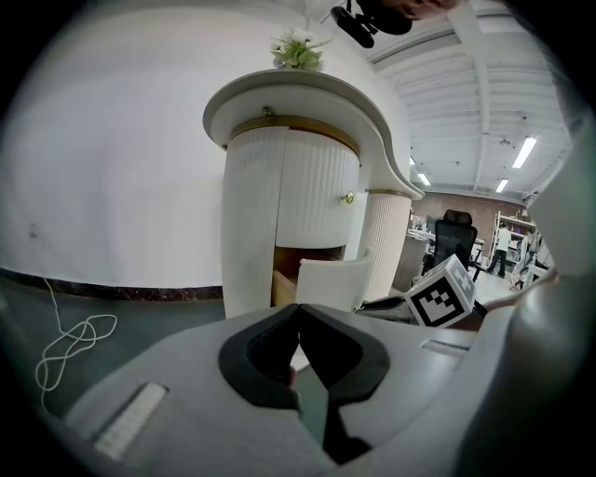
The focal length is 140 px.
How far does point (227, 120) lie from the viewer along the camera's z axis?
23.3cm

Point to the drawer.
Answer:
[331, 278]

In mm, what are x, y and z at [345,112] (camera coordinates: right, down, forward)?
(81, -215, 186)

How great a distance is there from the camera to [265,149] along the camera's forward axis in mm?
234

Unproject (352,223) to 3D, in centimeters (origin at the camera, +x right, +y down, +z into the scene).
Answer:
(13.6, -3.7, 33.5)

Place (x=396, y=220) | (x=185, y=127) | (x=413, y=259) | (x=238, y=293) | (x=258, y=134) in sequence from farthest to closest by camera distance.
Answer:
(x=413, y=259) > (x=396, y=220) > (x=185, y=127) > (x=238, y=293) > (x=258, y=134)

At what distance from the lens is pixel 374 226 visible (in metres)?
0.80

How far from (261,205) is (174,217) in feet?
1.96

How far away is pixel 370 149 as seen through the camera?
30.2 centimetres

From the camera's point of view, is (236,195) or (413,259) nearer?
(236,195)

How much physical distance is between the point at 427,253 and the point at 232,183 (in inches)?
75.67

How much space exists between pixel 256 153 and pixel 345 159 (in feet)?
0.60

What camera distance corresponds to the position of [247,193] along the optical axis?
0.851 feet

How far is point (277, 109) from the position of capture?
7.87 inches

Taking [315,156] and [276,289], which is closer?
[315,156]

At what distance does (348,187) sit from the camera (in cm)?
28.8

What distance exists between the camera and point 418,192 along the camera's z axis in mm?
624

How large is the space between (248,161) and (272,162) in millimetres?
54
